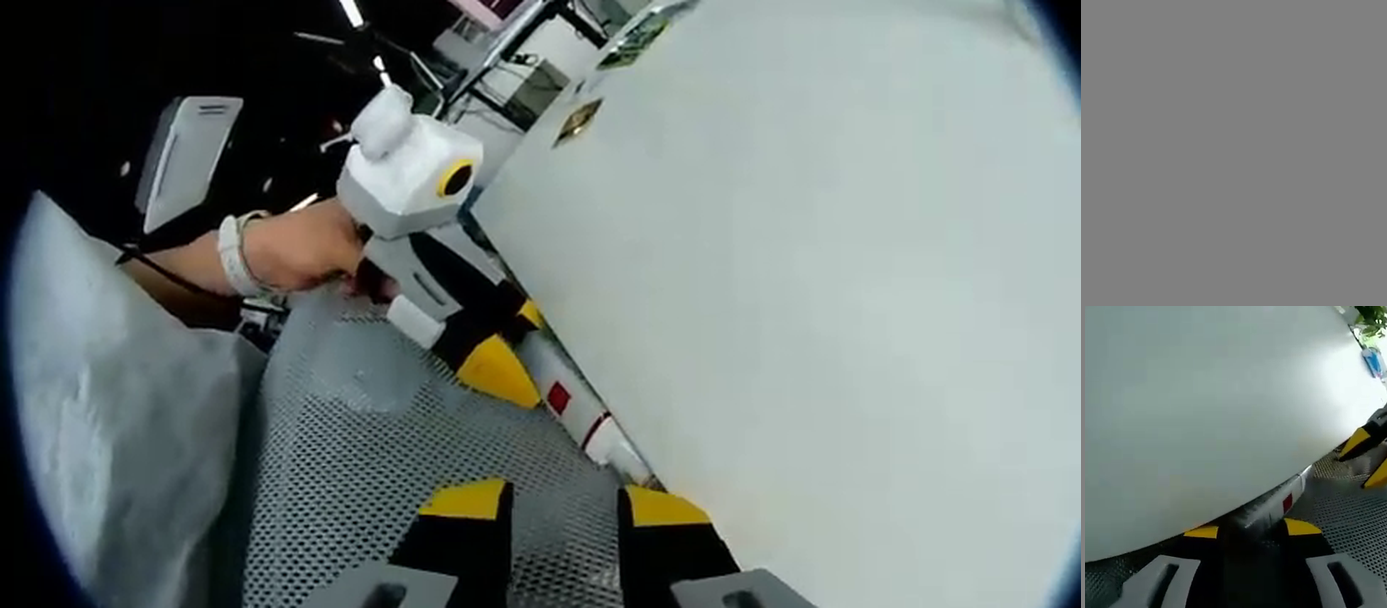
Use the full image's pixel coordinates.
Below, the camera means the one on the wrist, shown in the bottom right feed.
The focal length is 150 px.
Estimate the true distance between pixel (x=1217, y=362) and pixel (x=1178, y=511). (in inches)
~4.0 in.

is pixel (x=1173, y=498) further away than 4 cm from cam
Yes.

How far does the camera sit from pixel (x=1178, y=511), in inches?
~3.2 in.

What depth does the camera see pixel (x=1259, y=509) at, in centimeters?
~10.4 cm.

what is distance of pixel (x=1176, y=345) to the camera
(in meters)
~0.083 m.

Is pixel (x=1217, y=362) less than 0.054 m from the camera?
No.

